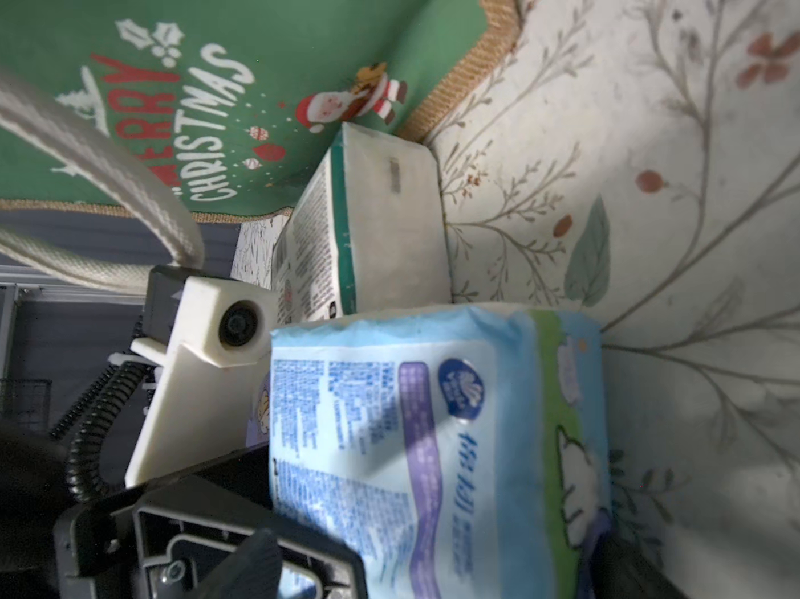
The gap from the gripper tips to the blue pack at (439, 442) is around 3 cm.
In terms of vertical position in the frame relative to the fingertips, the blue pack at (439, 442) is further up.
